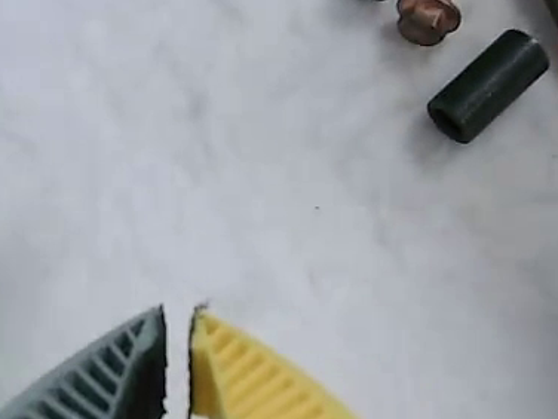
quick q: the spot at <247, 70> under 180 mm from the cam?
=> Nope
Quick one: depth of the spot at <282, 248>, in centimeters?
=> 22
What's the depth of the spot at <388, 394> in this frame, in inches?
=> 8
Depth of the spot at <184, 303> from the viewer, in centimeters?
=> 22
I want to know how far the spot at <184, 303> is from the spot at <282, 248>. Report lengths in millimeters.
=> 36
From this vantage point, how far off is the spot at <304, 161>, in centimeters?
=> 22
